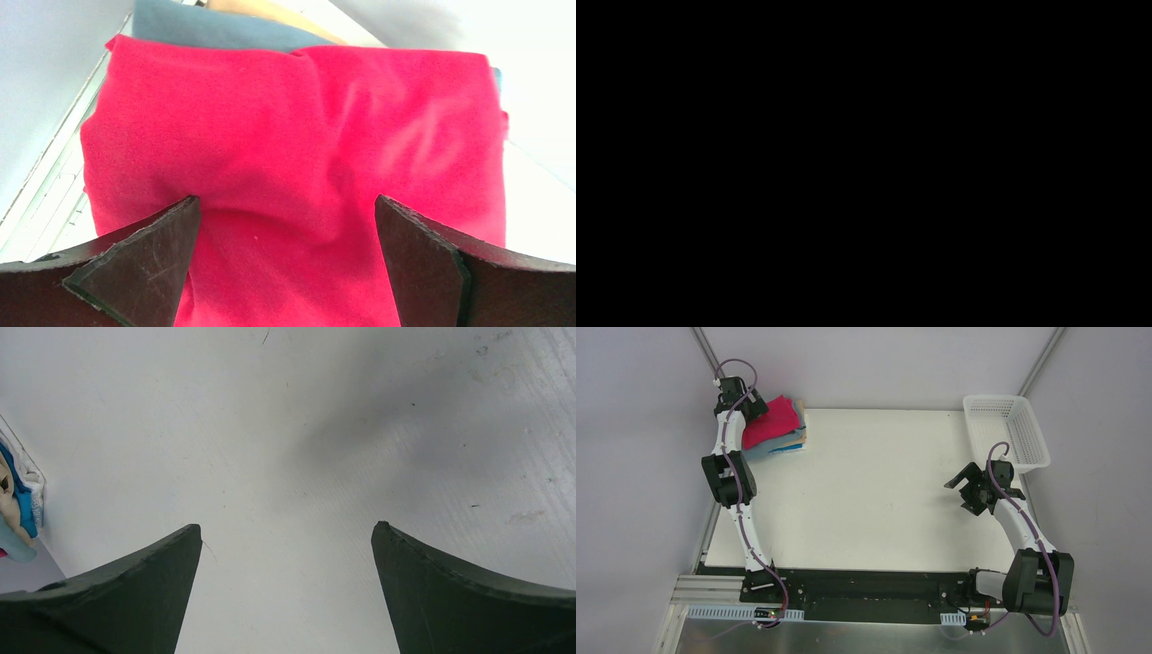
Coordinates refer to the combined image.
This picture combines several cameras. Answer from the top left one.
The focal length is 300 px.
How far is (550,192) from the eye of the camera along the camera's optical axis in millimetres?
368

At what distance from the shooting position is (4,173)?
20.1cm

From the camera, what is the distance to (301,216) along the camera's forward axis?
5.91 inches

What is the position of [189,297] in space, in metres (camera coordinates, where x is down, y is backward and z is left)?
(0.065, -0.143, 0.050)

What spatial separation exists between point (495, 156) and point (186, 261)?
179 mm

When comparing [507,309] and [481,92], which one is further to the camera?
[481,92]

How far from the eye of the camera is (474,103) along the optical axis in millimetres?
176

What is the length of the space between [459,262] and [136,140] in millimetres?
136

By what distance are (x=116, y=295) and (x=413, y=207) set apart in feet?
0.471

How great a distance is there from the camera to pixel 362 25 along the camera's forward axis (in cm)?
26.6

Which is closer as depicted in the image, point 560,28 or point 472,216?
point 472,216

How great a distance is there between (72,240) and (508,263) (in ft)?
0.835

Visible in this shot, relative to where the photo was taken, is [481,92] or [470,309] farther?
[481,92]

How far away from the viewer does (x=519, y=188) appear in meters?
0.358

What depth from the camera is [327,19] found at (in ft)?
0.833

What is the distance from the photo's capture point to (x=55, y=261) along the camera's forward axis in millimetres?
67

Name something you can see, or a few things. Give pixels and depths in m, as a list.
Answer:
- pink shirt (299,136): 0.153 m

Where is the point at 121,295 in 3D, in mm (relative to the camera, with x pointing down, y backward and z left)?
(36, -80, 47)
